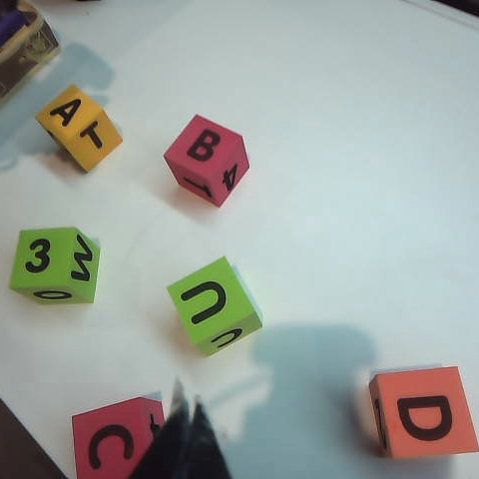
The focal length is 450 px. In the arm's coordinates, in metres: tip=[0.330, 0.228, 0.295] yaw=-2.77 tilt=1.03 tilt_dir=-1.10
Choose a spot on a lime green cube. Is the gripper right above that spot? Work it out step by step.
Lime green cube: at (54, 269)
Going straight down, the gripper lands at: (279, 454)
Offset right in the picture ~ -0.175 m
Offset up in the picture ~ 0.128 m
Picture right, in the arm's axes = (cos(yaw), sin(yaw)) = (cos(-2.77), sin(-2.77)) = (-0.932, -0.363)
Picture up, in the arm's axes = (-sin(yaw), cos(yaw)) = (0.363, -0.932)
Move = offset right * picture right + offset up * picture up = -0.175 * (-0.932, -0.363) + 0.128 * (0.363, -0.932) = (0.210, -0.056) m
Target = tip + move = (0.330, 0.228) + (0.210, -0.056) = (0.540, 0.172) m
Length of the move = sqrt(0.210**2 + (-0.056)**2) = 0.217 m
Lined up (within 0.02 m)? 0.217 >= 0.02, so no
